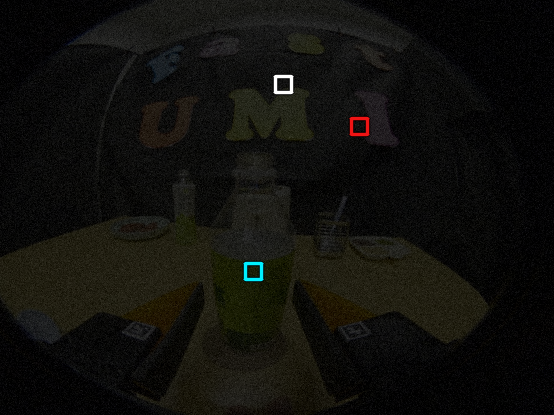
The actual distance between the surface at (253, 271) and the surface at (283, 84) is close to 81.5 centimeters.
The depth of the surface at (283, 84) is 61.6 centimeters.
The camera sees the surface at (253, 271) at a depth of 11.2 centimeters.
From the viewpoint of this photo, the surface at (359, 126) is 60.7 centimeters away.
